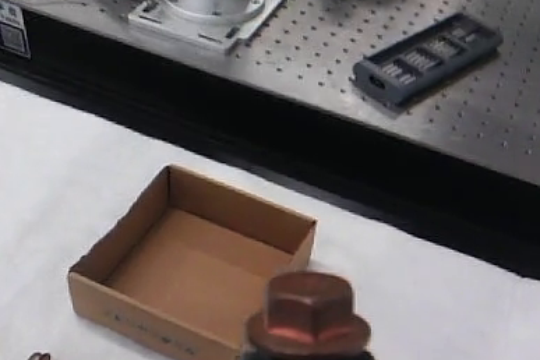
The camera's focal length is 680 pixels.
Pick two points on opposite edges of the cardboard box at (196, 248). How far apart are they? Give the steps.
True span: about 16.2 cm
Opposite edges: (149, 349), (227, 185)
Span in pixels = sqrt((227 - 149)^2 + (349 - 185)^2) = 182 px
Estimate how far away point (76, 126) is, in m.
0.732
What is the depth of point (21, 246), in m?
0.616
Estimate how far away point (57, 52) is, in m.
0.809
